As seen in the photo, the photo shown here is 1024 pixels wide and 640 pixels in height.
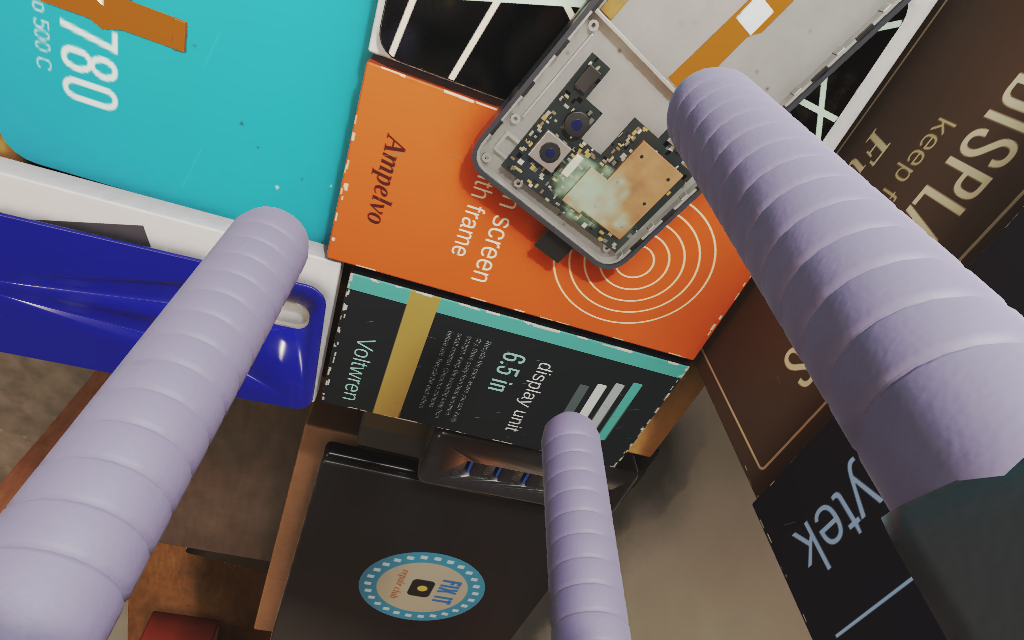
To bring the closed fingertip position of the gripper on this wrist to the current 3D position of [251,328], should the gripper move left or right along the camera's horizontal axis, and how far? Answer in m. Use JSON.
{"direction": "left", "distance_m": 0.046}

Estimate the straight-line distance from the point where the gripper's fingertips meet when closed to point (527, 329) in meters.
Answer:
0.120

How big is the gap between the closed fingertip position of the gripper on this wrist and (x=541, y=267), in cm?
10.1

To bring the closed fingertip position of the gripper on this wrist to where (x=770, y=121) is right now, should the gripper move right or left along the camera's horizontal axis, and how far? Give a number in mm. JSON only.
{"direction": "right", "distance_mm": 36}

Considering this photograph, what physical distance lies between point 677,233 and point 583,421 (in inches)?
4.20

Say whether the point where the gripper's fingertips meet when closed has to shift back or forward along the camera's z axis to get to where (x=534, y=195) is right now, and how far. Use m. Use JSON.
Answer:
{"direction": "forward", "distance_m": 0.077}

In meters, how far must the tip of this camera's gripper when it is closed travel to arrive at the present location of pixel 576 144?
0.084

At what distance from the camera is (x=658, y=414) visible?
1.036ft

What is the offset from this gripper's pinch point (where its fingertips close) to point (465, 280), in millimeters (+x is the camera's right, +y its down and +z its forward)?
(-20, -5, 102)

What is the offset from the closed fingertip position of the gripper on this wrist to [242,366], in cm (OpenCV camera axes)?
(-4.5, 2.0, -4.4)

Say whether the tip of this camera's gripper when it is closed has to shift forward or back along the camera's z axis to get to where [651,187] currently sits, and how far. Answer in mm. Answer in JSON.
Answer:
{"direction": "forward", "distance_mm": 72}

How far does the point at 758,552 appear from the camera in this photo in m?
0.311

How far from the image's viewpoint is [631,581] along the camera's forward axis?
41.8 cm

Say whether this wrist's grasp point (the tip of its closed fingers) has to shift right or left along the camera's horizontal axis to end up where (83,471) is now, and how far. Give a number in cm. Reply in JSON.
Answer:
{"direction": "left", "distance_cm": 5.2}

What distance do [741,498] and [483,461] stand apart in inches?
6.07

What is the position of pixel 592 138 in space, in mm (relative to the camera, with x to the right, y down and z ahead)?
(29, -65, 206)

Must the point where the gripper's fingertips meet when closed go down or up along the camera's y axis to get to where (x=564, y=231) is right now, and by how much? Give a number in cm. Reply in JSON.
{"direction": "up", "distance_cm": 2.2}

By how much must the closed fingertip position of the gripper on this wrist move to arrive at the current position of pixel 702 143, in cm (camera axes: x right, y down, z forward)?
(2.9, -1.6, -5.0)

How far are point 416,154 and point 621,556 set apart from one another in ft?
1.159

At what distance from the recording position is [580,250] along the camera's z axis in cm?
22.6
